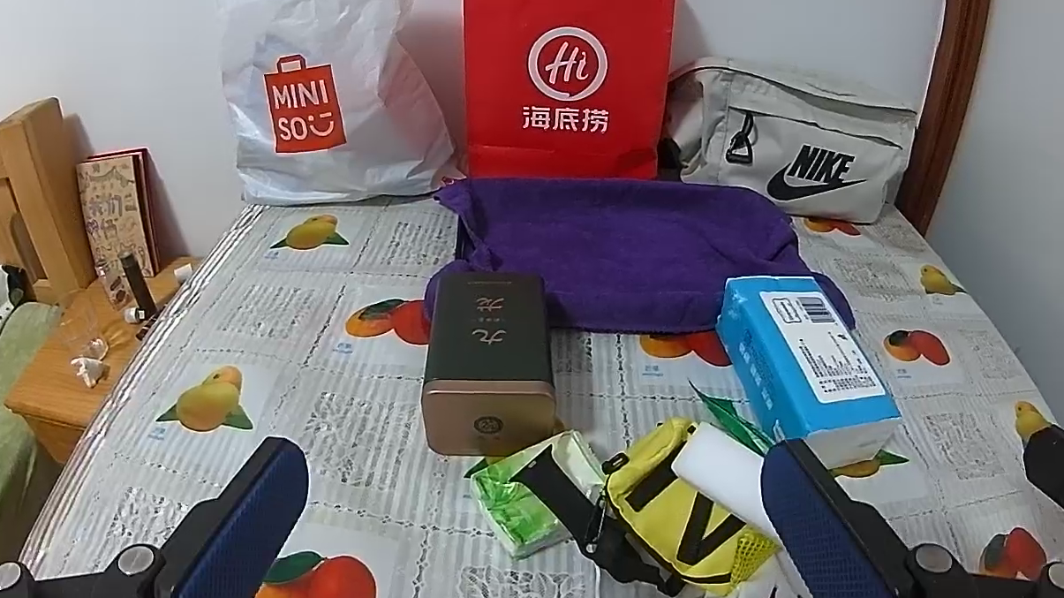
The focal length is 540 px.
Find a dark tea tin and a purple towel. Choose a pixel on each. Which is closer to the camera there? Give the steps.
Dark tea tin: at (488, 359), depth ≈ 33.0 cm
Purple towel: at (625, 249), depth ≈ 54.2 cm
Comparison: 33.0 < 54.2
Closer: dark tea tin
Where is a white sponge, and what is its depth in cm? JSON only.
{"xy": [709, 457], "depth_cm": 24.7}
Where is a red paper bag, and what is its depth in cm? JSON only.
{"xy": [568, 64], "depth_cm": 55.4}
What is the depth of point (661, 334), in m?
0.447
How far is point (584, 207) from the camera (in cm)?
59.0
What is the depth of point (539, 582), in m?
0.274
